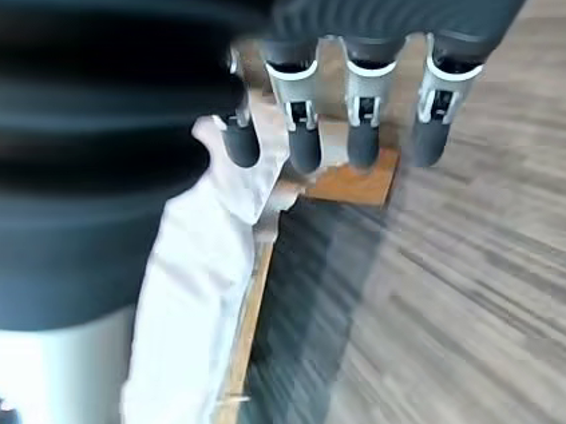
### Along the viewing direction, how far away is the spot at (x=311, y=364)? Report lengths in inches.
50.4 inches

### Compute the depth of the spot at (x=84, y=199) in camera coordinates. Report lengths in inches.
2.9 inches

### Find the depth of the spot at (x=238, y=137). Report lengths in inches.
6.5 inches

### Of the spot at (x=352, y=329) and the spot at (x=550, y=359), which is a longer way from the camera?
the spot at (x=352, y=329)

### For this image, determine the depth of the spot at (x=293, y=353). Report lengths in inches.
54.6 inches

